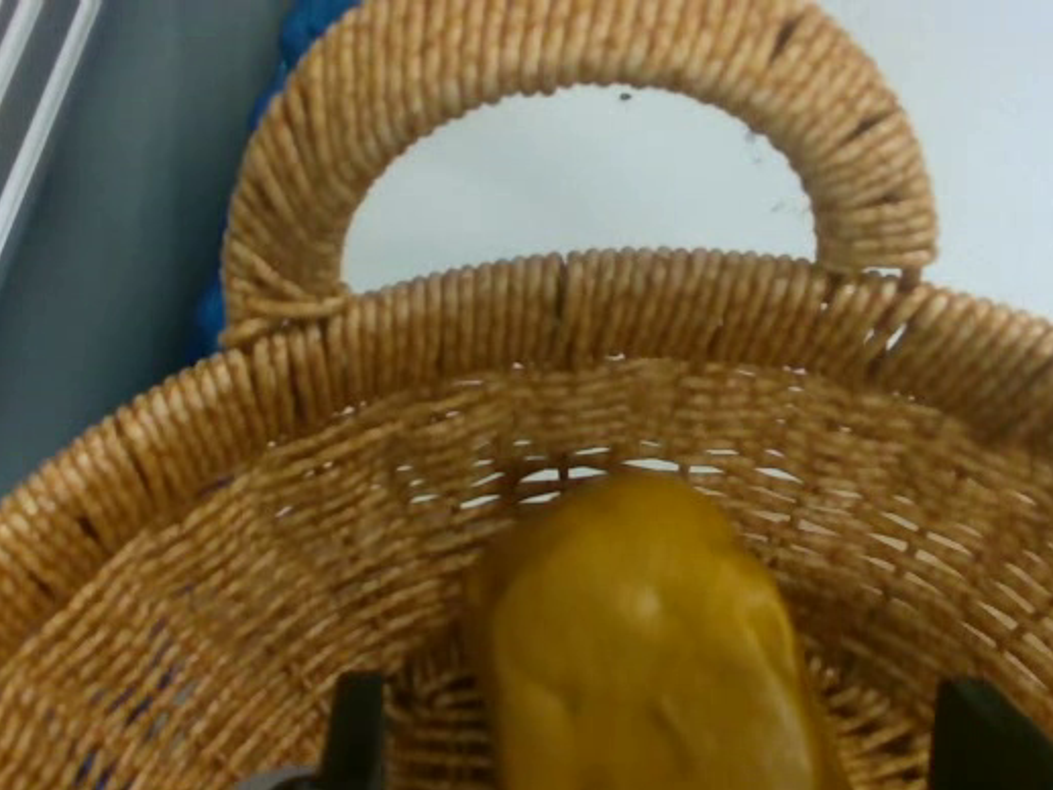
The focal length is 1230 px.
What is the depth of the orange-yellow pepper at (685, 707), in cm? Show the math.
Physical size ≈ 5.0 cm
Endpoints: (497, 780), (805, 662)
Size in the image = √((805 − 497)² + (780 − 662)²) = 330 px
Depth = focal length × physical size ÷ size in the image = 1230 × 5.0 ÷ 330 = 18.6 cm
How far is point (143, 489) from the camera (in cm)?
19.2
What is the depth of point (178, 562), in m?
0.208
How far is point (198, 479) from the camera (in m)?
0.198
